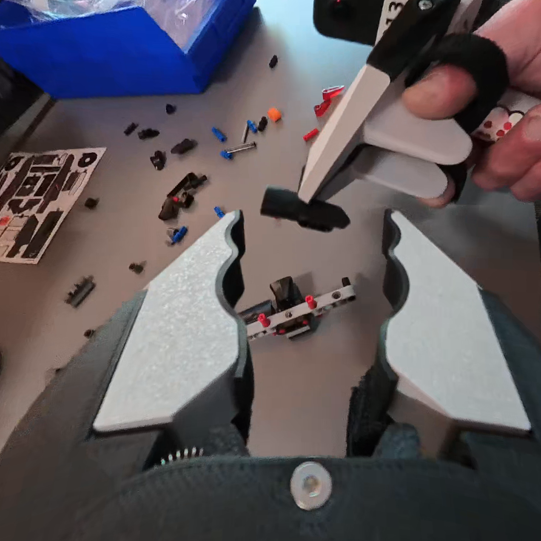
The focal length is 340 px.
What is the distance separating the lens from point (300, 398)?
0.703ft

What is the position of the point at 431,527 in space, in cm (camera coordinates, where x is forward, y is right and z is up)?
(4.5, 2.2, -3.4)

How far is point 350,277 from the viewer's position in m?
0.23

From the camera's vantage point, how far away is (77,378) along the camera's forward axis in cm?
7.6

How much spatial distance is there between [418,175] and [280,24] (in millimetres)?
366

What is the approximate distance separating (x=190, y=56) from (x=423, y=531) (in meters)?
0.41

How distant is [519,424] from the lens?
57 millimetres

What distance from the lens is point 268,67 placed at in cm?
37.8

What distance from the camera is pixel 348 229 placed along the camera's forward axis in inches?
9.88

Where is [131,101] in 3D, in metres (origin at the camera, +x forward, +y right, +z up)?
(0.447, -0.171, 0.217)

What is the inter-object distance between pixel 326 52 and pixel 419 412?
39.4 cm

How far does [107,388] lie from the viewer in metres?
0.07

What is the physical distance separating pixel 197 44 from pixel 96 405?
1.281ft

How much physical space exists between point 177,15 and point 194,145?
0.512ft

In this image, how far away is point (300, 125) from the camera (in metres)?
0.32

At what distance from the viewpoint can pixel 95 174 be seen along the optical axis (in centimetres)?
40.2

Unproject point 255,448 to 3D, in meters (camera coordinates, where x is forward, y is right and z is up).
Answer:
(0.213, -0.006, -0.104)
